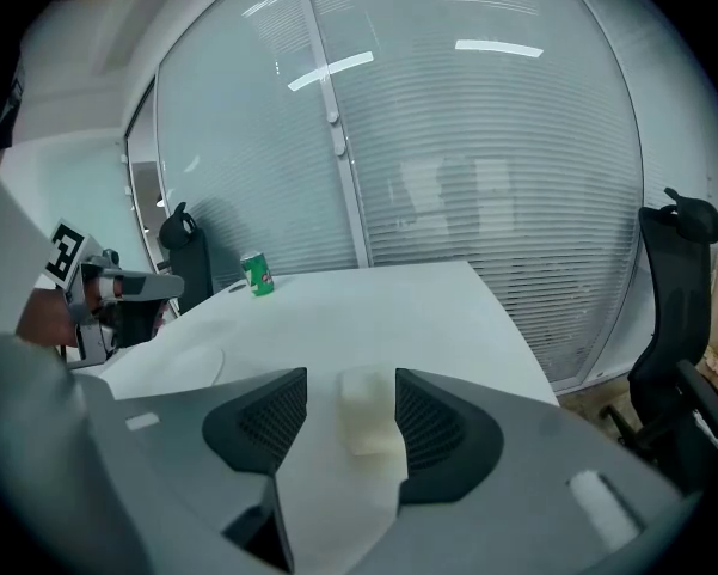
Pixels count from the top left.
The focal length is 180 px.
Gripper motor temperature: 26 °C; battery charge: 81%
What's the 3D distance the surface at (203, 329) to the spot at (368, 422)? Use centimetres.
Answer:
41.0 centimeters
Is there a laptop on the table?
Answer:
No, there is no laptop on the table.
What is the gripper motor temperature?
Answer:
The gripper motor temperature is 26 °C.
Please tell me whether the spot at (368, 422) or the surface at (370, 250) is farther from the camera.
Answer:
The surface at (370, 250)
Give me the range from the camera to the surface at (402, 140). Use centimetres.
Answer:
37.5 centimeters
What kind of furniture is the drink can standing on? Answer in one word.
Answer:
Table
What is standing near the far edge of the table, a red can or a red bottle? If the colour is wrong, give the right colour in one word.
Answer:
Green
